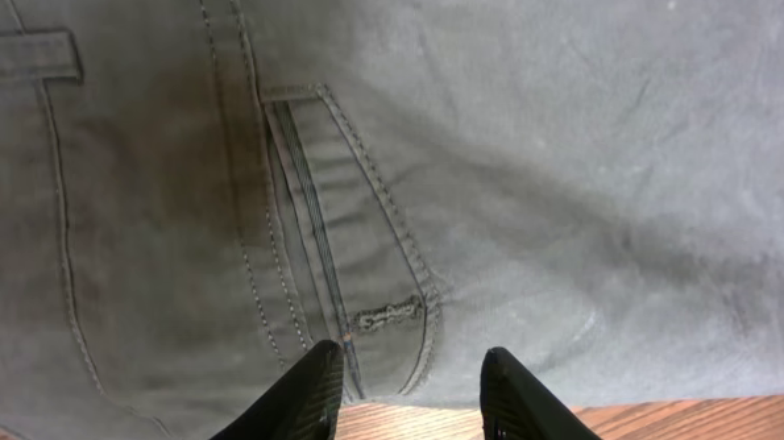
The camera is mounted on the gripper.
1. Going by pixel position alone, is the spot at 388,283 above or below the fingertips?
above
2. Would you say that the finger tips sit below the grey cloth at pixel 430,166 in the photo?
yes
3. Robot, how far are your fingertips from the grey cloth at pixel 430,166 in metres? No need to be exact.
about 0.09 metres
